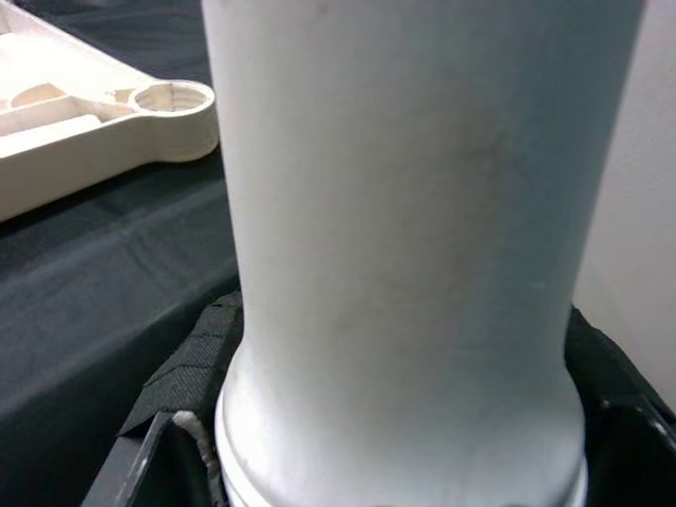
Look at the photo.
### Guess how far pixel (194, 469) is from the lens. Reply in plain English.
From the lens, pixel (194, 469) is about 6.3 cm away.

### Guess how far pixel (200, 105) is from the lens. Reply in plain English.
From the lens, pixel (200, 105) is about 29.9 cm away.

### Guess how far pixel (277, 404) is from the lens. Reply in plain English.
From the lens, pixel (277, 404) is about 5.8 cm away.

### Guess how far pixel (62, 241) is from the lens. Reply in plain English.
From the lens, pixel (62, 241) is about 23.9 cm away.

### Guess how far pixel (17, 365) is from the lens. Reply in plain English.
From the lens, pixel (17, 365) is about 18.4 cm away.

